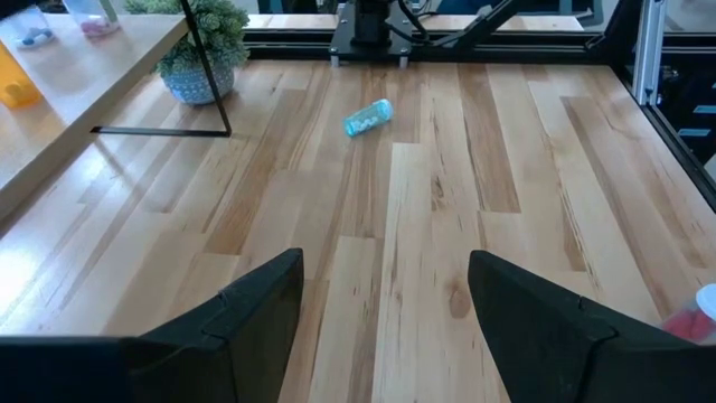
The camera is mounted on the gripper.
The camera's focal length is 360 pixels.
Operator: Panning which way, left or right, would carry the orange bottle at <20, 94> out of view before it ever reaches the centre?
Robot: right
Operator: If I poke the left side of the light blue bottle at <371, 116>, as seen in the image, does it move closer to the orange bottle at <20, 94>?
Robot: no
